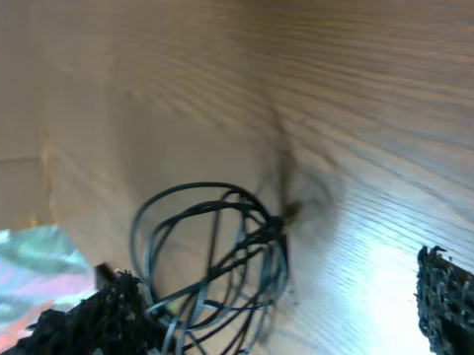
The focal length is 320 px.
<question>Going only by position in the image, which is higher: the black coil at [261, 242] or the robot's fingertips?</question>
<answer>the black coil at [261, 242]</answer>
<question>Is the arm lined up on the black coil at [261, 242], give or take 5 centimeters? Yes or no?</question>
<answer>no</answer>
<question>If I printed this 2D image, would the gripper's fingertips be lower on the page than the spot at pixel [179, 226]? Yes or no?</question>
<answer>yes</answer>
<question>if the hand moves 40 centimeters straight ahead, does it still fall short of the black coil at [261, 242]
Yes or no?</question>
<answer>no</answer>
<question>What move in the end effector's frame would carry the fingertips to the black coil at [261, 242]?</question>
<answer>0.8 centimeters left, 12.8 centimeters down, 20.1 centimeters forward</answer>
